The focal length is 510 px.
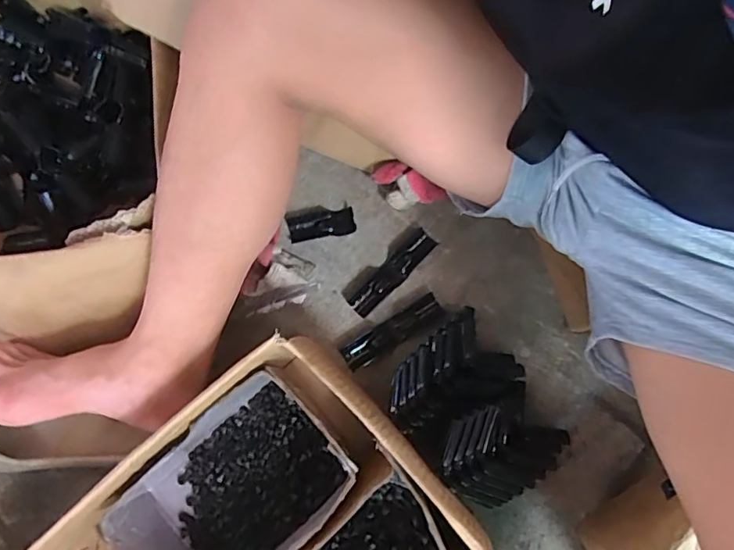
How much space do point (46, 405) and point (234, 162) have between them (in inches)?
11.43

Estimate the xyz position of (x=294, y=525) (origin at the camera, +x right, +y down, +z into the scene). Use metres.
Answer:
(-0.075, 0.262, 0.542)

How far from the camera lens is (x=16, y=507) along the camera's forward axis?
0.591 m

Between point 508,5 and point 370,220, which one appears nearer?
point 508,5

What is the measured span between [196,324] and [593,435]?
461 mm

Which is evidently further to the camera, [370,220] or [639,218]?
[370,220]

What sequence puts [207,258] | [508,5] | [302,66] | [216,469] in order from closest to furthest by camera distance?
[508,5] < [302,66] < [207,258] < [216,469]

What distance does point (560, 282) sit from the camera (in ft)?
2.047

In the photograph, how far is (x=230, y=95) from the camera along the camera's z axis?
0.407 m

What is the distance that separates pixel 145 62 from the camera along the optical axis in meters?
0.608

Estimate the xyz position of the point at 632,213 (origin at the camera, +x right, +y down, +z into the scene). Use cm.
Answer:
(22.0, -5.1, 41.7)

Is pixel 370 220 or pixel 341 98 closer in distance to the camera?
pixel 341 98

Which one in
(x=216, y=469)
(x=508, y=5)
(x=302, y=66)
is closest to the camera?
(x=508, y=5)

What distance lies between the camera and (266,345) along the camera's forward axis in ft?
1.589

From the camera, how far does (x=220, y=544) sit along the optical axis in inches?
21.78

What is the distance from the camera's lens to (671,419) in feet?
1.435

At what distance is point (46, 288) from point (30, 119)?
0.199 metres

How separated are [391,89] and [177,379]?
0.346m

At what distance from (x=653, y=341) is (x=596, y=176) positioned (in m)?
0.157

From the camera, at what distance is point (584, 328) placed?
60.8cm

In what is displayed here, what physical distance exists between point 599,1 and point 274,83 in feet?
0.812

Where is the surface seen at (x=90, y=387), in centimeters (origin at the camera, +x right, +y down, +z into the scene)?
(-26.0, 10.6, 49.8)

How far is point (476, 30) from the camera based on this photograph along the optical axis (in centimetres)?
42.0
